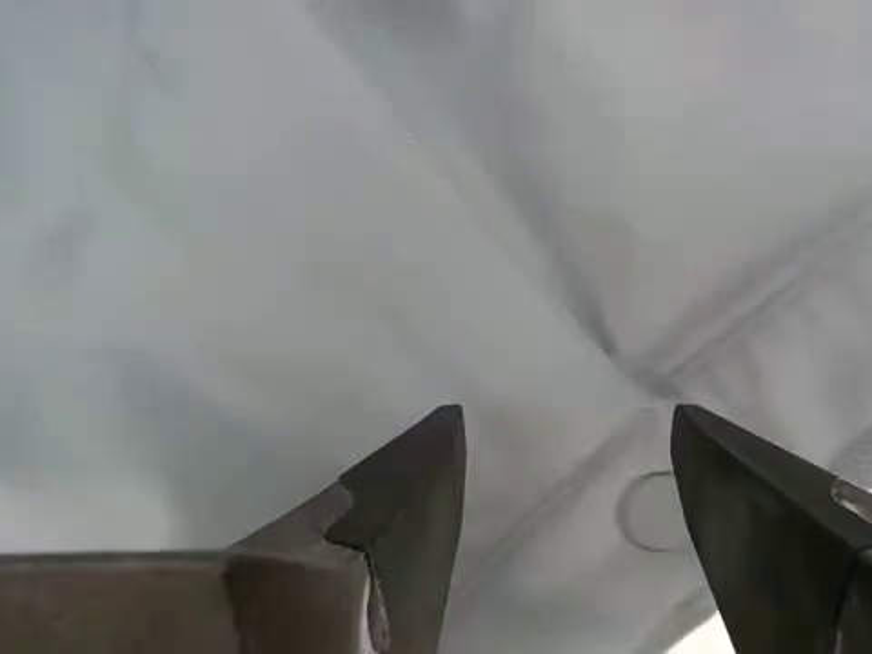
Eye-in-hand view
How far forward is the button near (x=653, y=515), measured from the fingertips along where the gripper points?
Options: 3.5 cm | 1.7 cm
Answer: 3.5 cm
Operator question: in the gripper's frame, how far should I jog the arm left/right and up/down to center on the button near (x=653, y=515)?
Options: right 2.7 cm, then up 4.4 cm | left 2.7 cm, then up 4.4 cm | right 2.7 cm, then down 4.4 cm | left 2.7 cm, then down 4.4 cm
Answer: right 2.7 cm, then down 4.4 cm
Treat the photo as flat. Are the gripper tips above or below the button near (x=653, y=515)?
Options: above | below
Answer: above
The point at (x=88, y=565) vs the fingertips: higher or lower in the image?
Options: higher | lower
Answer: lower
